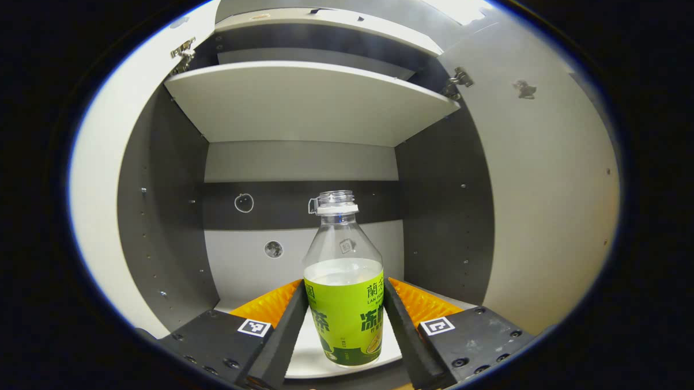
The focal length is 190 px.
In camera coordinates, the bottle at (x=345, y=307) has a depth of 10.2 cm.
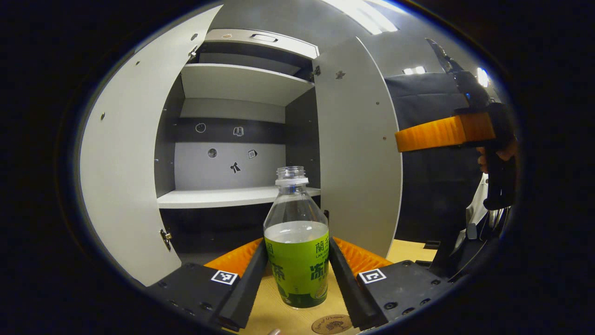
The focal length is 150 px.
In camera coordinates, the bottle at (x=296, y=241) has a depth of 10.3 cm.
